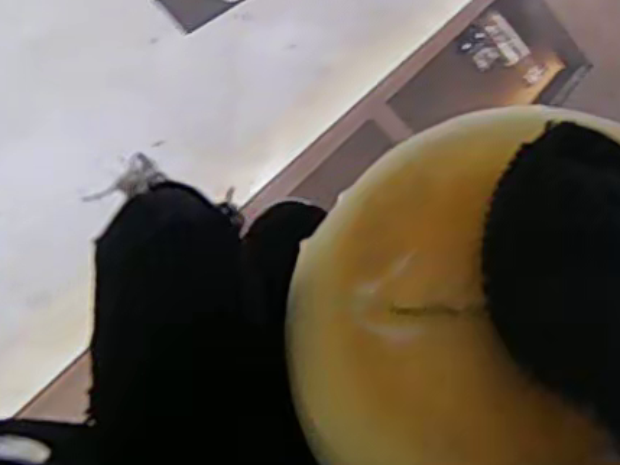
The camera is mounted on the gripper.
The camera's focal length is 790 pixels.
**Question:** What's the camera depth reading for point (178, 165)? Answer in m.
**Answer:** 0.564 m.

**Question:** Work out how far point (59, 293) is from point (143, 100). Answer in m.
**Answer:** 0.160 m.

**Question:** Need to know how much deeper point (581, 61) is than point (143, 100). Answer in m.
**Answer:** 0.317 m.

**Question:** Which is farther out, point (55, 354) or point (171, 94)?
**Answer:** Point (171, 94).

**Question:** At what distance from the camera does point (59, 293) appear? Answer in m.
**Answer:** 0.486 m.

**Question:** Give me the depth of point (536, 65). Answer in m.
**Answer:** 0.841 m.

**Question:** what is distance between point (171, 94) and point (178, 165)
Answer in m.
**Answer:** 0.058 m.

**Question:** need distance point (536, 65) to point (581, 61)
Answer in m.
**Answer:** 0.085 m.

